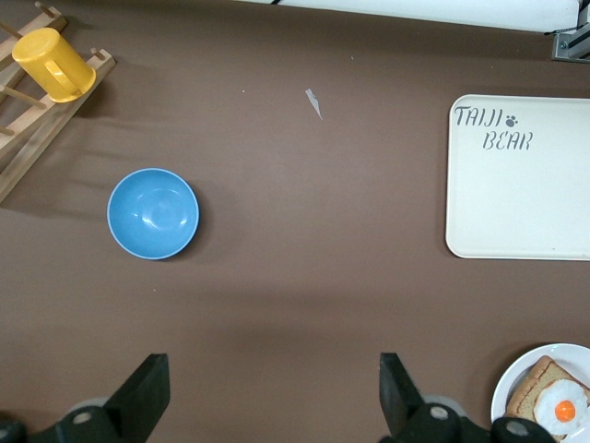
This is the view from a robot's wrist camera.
Does the blue bowl measure wider than 9 centimetres across? Yes
How far away does the blue bowl sit from the point where this was shot? Tell me briefly. Its depth is about 56 centimetres.
